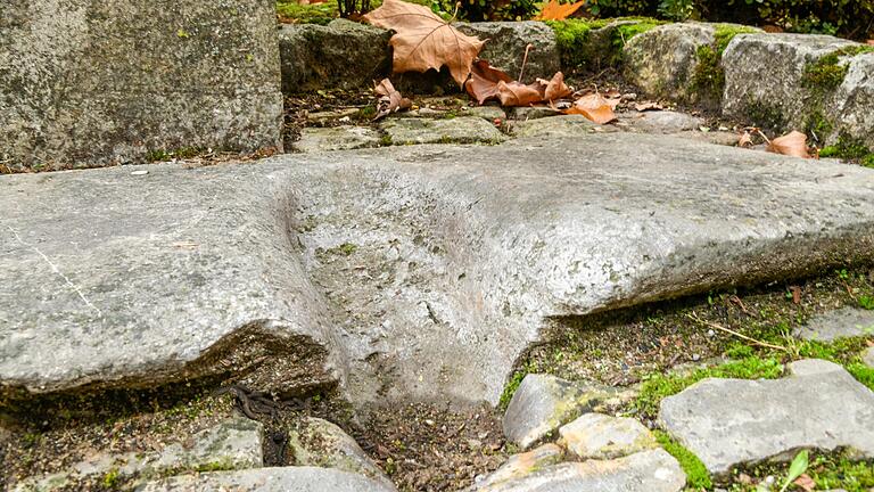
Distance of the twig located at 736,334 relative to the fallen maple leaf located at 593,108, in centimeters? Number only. 67.9
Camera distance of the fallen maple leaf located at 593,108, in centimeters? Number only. 147.4
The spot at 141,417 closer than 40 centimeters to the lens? no
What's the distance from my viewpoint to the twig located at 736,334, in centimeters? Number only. 86.3
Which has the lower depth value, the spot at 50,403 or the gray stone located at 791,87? spot at 50,403
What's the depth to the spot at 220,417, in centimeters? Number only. 75.4
